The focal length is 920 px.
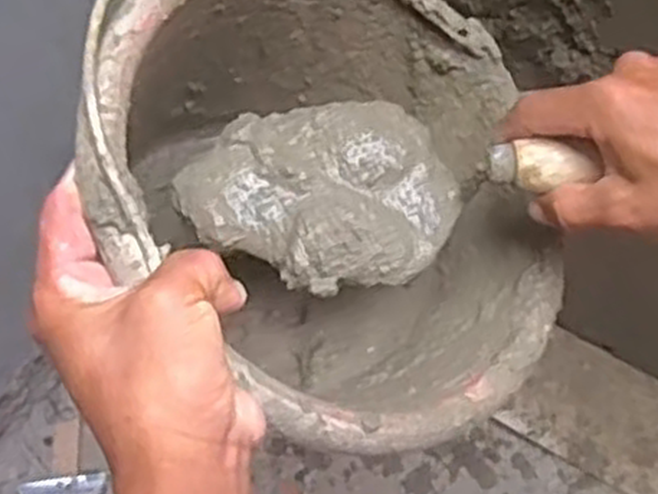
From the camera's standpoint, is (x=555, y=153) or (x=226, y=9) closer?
(x=555, y=153)

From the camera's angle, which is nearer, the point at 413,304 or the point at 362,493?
the point at 413,304

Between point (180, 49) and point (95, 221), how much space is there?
0.445 ft

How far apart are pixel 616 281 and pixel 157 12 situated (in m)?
1.13

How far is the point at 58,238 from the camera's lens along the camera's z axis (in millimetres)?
358

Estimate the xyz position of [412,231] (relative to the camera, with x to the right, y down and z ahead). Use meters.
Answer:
(0.041, -0.008, 0.444)

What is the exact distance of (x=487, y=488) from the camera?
1.38 m

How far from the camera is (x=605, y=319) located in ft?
4.68

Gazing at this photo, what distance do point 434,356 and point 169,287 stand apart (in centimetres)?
19.2

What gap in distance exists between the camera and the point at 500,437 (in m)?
1.39

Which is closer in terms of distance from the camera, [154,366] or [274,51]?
[154,366]

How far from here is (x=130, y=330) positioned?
332mm

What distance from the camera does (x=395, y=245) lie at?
0.44m

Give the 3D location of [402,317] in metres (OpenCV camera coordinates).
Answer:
(0.042, 0.040, 0.521)

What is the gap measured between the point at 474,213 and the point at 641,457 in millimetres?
976

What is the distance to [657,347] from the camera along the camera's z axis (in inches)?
55.73

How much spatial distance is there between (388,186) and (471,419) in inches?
4.65

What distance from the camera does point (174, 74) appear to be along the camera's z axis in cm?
48.3

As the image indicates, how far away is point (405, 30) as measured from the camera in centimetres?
49.6

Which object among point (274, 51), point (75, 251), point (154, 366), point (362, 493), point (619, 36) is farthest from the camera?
point (362, 493)

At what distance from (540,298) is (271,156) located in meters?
0.15

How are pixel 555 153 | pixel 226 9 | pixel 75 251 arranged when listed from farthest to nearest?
pixel 226 9 > pixel 555 153 > pixel 75 251

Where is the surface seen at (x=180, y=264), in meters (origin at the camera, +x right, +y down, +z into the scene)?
(-0.056, 0.006, 0.350)
